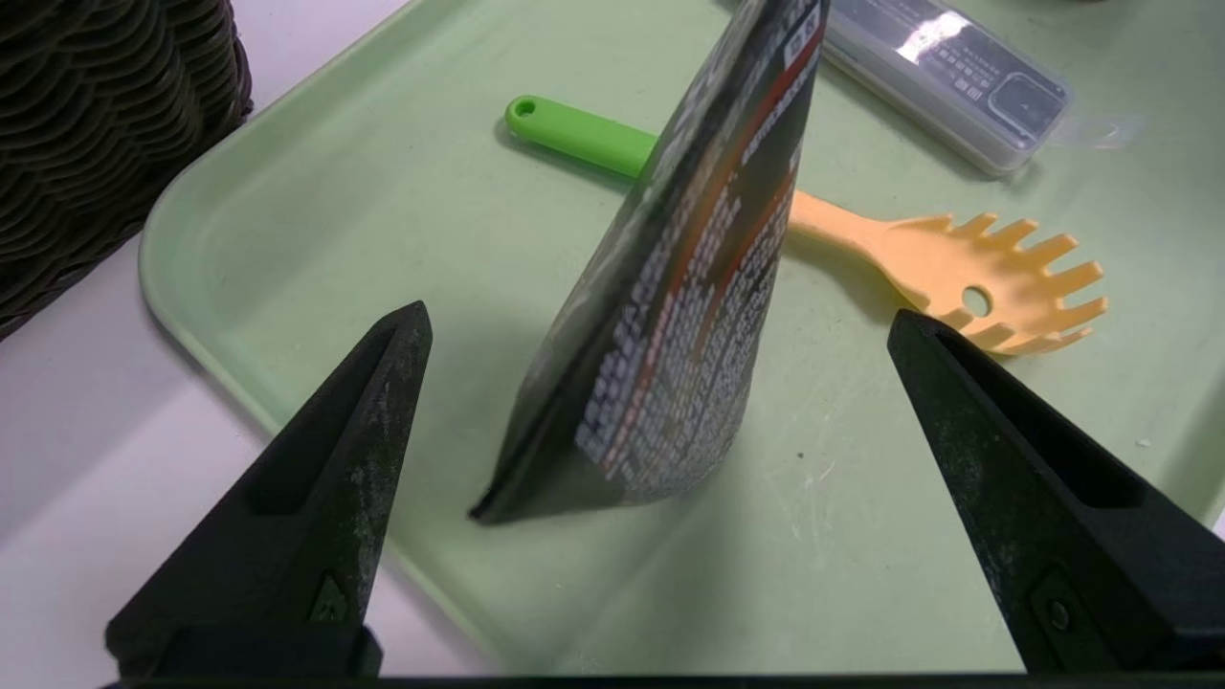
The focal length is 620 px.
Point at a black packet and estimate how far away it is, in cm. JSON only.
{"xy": [724, 175], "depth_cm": 6.9}
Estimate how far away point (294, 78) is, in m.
0.204
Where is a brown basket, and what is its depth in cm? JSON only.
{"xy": [125, 73], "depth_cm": 13.3}
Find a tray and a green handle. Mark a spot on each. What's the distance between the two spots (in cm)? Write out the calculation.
Tray: at (371, 204), depth: about 18.6 cm
Green handle: at (546, 122), depth: about 18.5 cm
Gap in the image plane: about 5.8 cm
Depth gap = 18.6 - 18.5 = 0.1 cm
Distance = sqrt(gap in the image plane^2 + depth gap^2) = sqrt(5.8^2 + 0.1^2) = 5.8 cm
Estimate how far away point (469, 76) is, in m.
0.202
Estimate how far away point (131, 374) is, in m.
0.170
